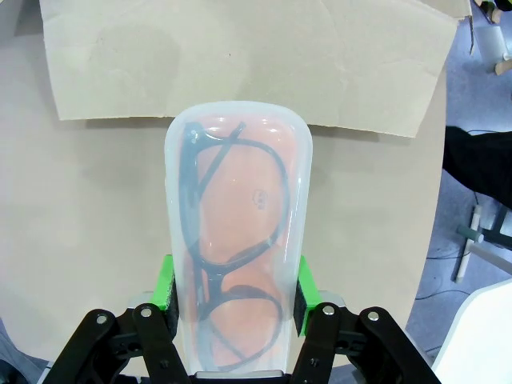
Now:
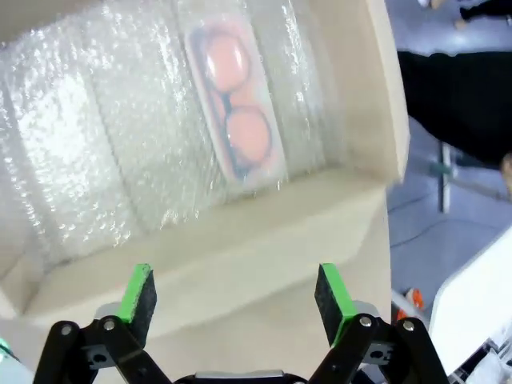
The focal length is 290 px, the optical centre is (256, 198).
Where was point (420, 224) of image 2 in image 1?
[430, 286]
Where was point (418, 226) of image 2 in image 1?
[428, 287]
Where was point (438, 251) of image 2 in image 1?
[438, 323]
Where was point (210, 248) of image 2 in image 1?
out of view
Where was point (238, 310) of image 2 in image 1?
hidden
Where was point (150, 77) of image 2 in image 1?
out of view
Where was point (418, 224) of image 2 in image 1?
[429, 286]
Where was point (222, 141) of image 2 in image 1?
out of view
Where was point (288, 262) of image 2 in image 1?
[349, 54]
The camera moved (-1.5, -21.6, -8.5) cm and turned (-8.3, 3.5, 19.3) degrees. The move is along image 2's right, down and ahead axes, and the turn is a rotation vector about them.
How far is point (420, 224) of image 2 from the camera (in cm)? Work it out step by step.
Same point in image 1: (430, 286)
Lens distortion: too large to triangulate
Depth ≈ 166.5 cm
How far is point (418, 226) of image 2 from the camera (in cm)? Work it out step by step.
Same point in image 1: (428, 287)
Lens distortion: too large to triangulate
Depth ≈ 166.3 cm
